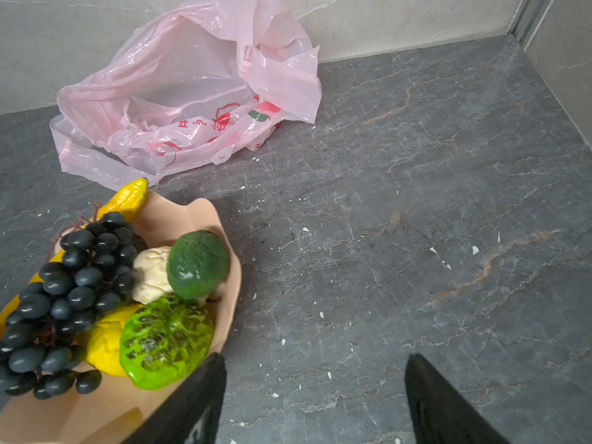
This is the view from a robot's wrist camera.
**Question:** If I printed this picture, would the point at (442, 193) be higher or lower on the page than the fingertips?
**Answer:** higher

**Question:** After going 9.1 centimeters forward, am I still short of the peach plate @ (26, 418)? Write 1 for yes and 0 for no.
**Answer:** 0

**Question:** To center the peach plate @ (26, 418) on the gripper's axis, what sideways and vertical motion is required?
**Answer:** left: 24.6 centimeters, then down: 14.9 centimeters

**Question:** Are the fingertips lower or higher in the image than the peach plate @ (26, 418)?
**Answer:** higher

